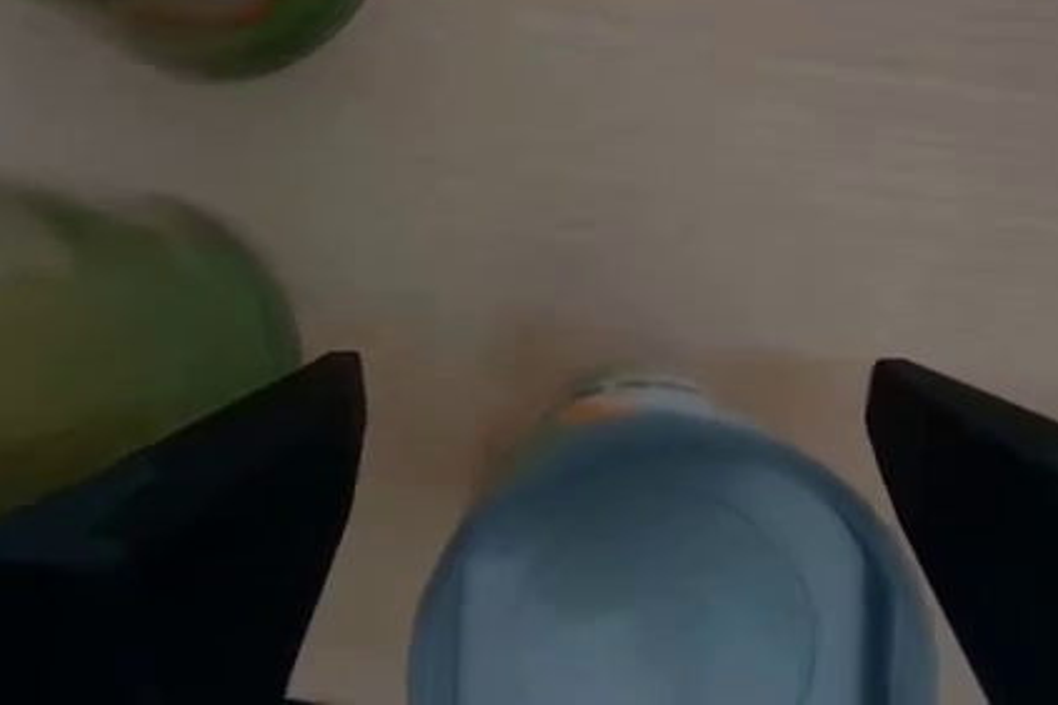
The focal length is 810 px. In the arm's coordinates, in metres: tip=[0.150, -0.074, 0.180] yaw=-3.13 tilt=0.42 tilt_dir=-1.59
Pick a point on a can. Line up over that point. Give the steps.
Can: at (8, 326)
Going straight down, the gripper lands at: (635, 403)
Error right in the image ≈ -0.072 m
Error up in the image ≈ 0.011 m
Image right, in the arm's axes = (cos(yaw), sin(yaw)) = (cos(-3.13), sin(-3.13)) = (-1.000, -0.012)
Image up, in the arm's axes = (-sin(yaw), cos(yaw)) = (0.012, -1.000)
Move = error right * image right + error up * image up = -0.072 * (-1.000, -0.012) + 0.011 * (0.012, -1.000) = (0.072, -0.010) m
Goal = tip + move = (0.150, -0.074) + (0.072, -0.010) = (0.222, -0.084) m
Distance to move = sqrt(0.072^2 + (-0.010)^2) = 0.073 m
Already lined up (within 0.02 m)? 0.073 >= 0.02, so no
